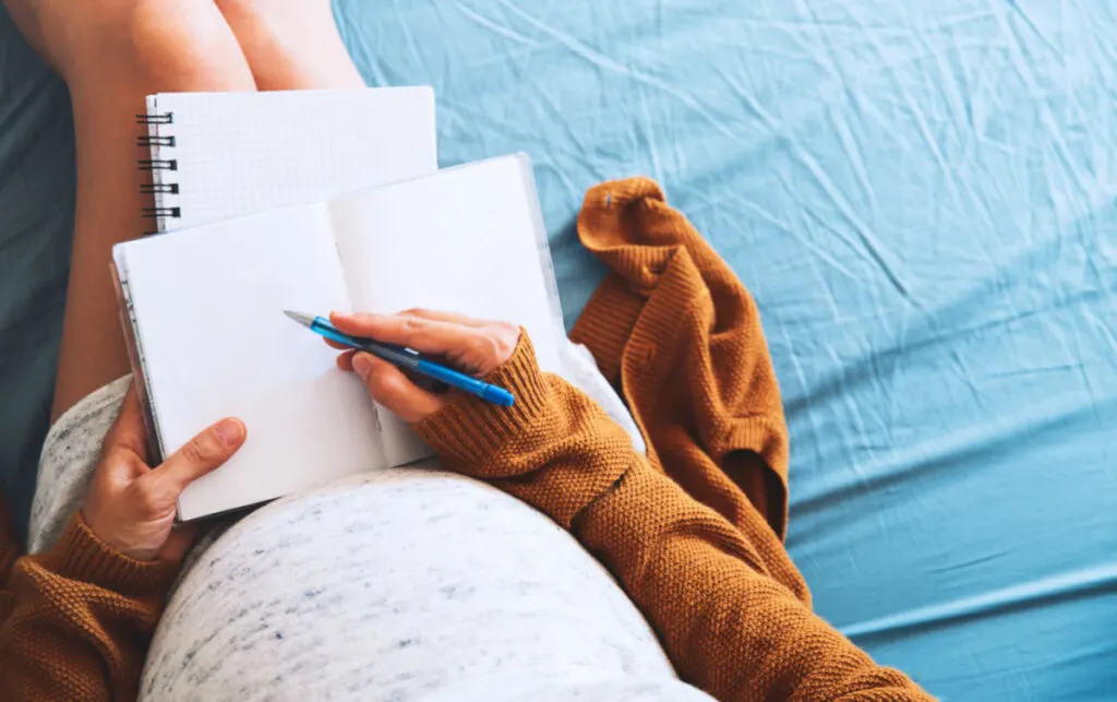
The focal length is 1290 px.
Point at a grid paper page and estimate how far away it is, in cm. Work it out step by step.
Location: (286, 147)
Endpoints: (154, 173), (433, 128)
Apparent span = sqrt((433 - 154)**2 + (173 - 128)**2) = 283 px
Real span ~ 17.6 cm
Distance = focal length * real span / apparent span = 1290 * 17.6 / 283 = 80.2 cm
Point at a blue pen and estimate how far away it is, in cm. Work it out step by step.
Location: (407, 359)
Endpoints: (284, 312), (514, 402)
Apparent span = sqrt((514 - 284)**2 + (402 - 312)**2) = 247 px
Real span ~ 13.8 cm
Distance = focal length * real span / apparent span = 1290 * 13.8 / 247 = 72.1 cm
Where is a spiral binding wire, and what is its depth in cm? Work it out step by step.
Location: (157, 167)
Endpoints: (154, 114), (160, 227)
Apparent span = sqrt((160 - 154)**2 + (227 - 114)**2) = 113 px
Real span ~ 6.8 cm
Distance = focal length * real span / apparent span = 1290 * 6.8 / 113 = 77.6 cm
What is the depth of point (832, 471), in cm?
92.3
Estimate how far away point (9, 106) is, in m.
0.886
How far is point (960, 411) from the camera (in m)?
0.933
